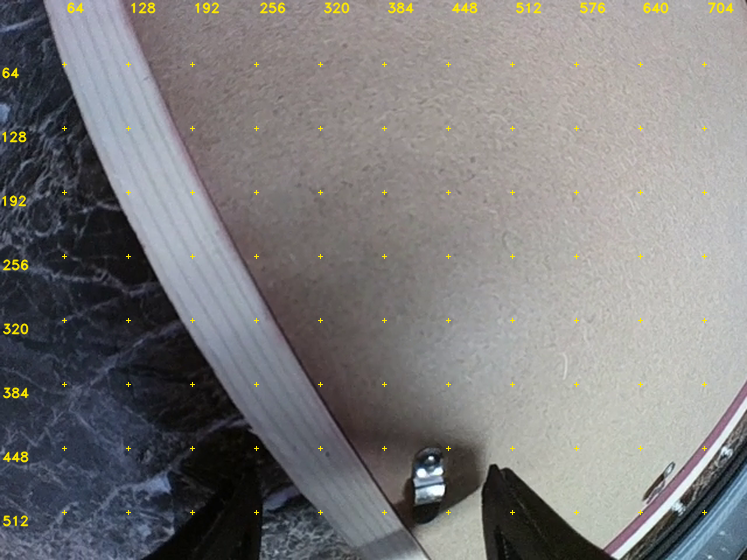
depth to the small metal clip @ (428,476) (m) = 0.098
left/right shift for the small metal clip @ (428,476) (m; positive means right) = 0.015
